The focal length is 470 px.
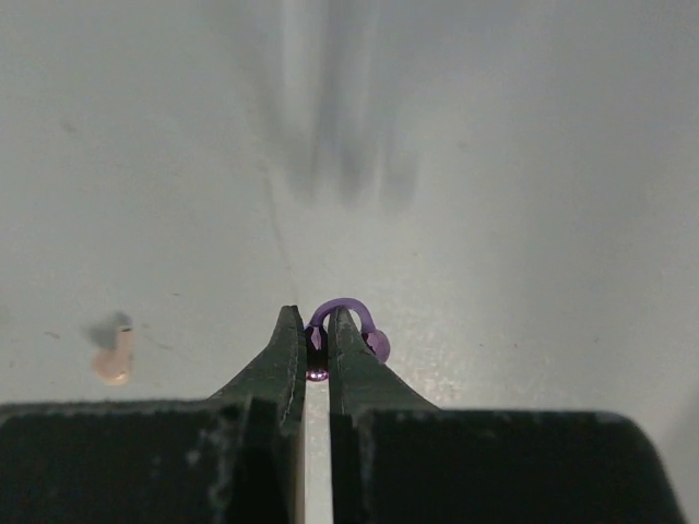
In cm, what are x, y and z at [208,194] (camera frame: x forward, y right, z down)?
(16.8, -5.2, -2.4)

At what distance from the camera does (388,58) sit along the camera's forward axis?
0.141m

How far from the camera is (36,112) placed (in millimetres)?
155

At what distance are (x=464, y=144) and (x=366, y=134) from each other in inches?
1.25

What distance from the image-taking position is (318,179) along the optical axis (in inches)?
6.40

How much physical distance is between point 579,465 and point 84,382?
0.251 metres

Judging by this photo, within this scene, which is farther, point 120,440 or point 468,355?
point 468,355

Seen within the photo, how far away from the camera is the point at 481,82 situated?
0.143 m

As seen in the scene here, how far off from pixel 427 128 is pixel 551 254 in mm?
66

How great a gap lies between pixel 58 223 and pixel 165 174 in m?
0.054

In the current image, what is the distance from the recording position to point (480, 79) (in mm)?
142

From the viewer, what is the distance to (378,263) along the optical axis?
0.589 feet

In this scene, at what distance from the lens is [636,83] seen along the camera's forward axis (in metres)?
0.141

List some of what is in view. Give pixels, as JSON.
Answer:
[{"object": "small purple plastic earbud", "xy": [374, 343]}]

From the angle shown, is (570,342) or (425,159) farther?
(570,342)

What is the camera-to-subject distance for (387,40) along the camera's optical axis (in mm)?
138

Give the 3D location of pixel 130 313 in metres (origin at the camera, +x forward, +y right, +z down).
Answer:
(0.202, -0.097, 0.023)

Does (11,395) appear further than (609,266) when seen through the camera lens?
Yes
